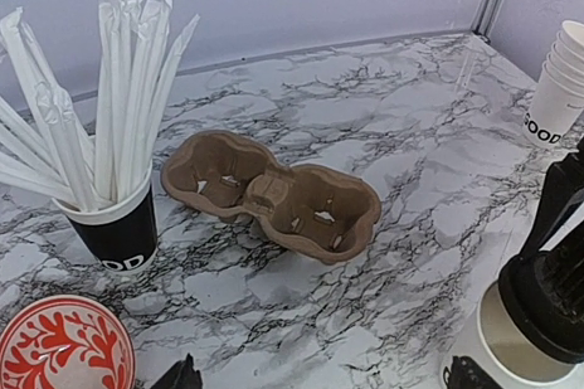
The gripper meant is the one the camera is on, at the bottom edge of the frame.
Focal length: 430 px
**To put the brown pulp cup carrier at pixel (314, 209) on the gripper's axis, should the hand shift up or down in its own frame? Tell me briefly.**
Move down.

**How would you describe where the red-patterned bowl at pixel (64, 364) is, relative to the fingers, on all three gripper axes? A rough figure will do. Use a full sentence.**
The displacement from the fingertips to the red-patterned bowl at pixel (64, 364) in the end-effector frame is 8 inches left, 7 inches down and 5 inches forward.

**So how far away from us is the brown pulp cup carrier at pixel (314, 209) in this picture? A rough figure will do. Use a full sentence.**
The depth of the brown pulp cup carrier at pixel (314, 209) is 17 inches.

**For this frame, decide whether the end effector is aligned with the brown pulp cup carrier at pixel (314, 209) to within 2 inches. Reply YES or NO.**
NO.

